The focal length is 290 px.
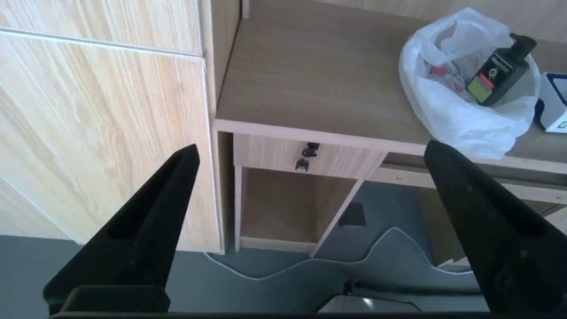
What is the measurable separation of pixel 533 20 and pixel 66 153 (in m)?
1.199

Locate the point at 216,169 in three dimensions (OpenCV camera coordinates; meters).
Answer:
(-0.135, 0.008, 0.592)

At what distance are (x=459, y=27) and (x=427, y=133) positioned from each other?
271 mm

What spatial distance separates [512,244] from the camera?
0.080 meters

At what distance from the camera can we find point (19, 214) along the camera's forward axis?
2.587ft

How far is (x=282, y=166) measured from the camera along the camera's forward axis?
0.587 m

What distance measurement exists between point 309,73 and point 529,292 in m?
0.552

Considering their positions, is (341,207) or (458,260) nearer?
(341,207)

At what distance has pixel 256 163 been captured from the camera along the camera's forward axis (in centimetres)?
58.5

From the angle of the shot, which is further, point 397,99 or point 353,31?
point 353,31

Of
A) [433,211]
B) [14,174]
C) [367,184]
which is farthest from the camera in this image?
[367,184]

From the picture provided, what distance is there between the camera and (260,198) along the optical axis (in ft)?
3.485

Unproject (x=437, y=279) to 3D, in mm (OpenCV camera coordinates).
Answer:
(597, 437, 1102)

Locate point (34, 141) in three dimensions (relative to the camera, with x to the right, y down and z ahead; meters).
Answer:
(-0.460, -0.046, 0.530)

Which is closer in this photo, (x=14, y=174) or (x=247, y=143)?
(x=247, y=143)

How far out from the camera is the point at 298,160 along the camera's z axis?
54.9 centimetres

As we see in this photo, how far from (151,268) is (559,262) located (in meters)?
0.110

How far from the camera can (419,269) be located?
3.653 ft

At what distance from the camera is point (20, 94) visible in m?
0.441

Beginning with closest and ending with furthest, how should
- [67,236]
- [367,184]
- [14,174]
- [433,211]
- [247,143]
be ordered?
[247,143] < [14,174] < [67,236] < [433,211] < [367,184]

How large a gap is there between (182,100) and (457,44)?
0.598 meters

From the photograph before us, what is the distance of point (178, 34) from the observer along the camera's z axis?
36.0cm

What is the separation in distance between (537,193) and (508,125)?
280 mm
